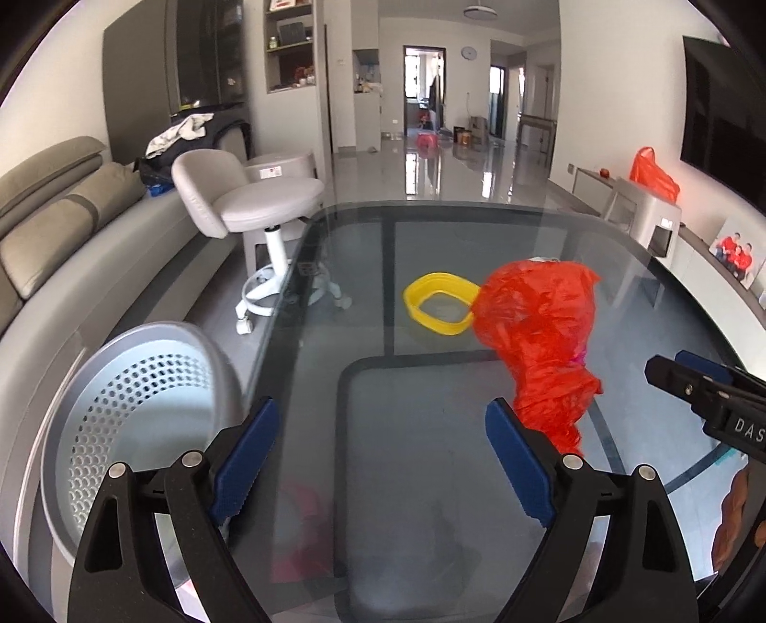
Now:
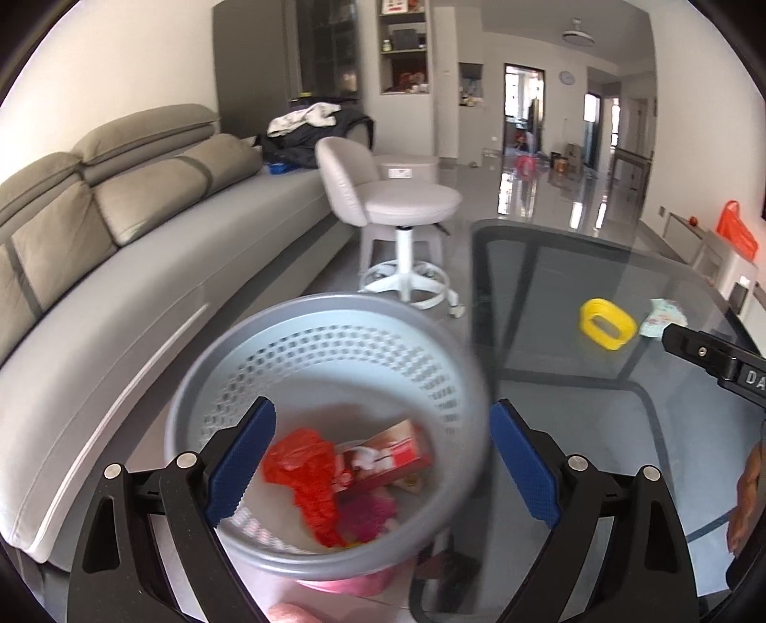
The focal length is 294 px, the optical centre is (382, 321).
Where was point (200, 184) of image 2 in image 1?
[87, 221]
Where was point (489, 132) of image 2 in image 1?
[389, 116]
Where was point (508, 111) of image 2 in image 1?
[409, 93]
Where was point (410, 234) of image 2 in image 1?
[278, 233]
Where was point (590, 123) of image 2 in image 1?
[495, 95]
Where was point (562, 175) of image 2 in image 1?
[467, 148]
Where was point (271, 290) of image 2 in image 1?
[152, 318]
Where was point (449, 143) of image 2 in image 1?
[346, 132]
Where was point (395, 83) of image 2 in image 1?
[283, 79]
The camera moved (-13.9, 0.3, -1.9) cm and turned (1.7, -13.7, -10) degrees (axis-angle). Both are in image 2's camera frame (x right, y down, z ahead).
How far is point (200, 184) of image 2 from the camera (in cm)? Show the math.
In image 1: (87, 221)
Lens distortion: too large to triangulate
Depth by eye ≈ 84.1 cm
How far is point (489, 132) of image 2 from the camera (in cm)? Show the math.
In image 1: (389, 116)
Lens distortion: too large to triangulate
Depth by eye ≈ 414.6 cm
